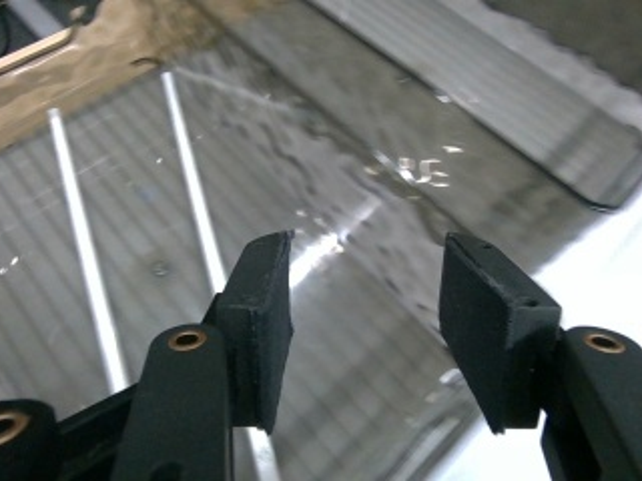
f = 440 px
measured depth of pixel <73, 177> - 9.0 inches.
pixel <338, 277> → pixel <438, 43> length - 7.3 inches.
more distant: pixel <25, 165> or pixel <295, 365> - Pixel <25, 165>.
spatial distance pixel <295, 365> to pixel <25, 165> - 7.0 inches.
camera-to-pixel <626, 439> distance - 1.9 inches.
sensor-to-pixel <338, 277> distance - 8.3 inches.
